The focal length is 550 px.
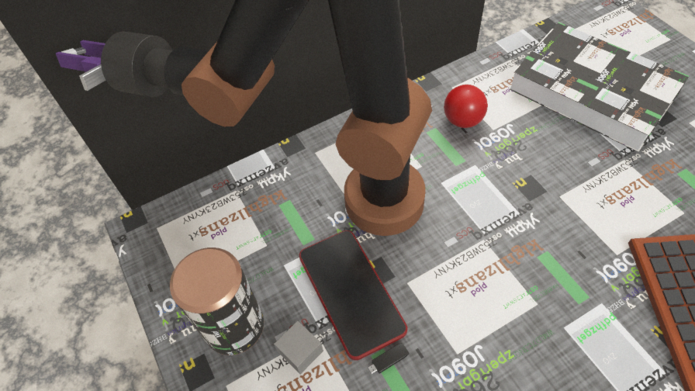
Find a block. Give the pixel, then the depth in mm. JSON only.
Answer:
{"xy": [299, 347], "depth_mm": 559}

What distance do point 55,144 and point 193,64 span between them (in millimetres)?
1523

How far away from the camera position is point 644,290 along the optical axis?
600 millimetres

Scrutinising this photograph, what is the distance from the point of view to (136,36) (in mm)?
655

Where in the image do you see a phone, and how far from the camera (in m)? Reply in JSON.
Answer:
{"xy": [352, 295], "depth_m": 0.607}

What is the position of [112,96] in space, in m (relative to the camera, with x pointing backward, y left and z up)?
(-0.916, 0.389, 0.164)

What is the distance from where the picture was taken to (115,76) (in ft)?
2.159

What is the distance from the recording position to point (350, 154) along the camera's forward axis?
0.559 meters

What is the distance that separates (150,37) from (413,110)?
0.337m

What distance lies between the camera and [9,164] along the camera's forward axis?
73.10 inches

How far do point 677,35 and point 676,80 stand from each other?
0.469 feet

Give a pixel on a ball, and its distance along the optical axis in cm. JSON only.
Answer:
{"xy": [465, 105], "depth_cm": 70.0}

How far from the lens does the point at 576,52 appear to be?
76.6 centimetres

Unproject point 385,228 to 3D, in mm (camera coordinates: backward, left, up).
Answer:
(-638, -43, -38)

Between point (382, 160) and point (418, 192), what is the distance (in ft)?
0.388

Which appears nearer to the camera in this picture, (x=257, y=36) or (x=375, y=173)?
(x=257, y=36)

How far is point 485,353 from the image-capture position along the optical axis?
0.571 metres

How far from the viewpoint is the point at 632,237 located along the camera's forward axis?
0.638m

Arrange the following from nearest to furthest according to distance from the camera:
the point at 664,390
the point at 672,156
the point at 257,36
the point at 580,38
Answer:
the point at 257,36 < the point at 664,390 < the point at 672,156 < the point at 580,38

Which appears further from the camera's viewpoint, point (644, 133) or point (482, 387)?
point (644, 133)

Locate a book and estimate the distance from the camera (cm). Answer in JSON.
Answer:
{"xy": [598, 84], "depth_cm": 72.9}
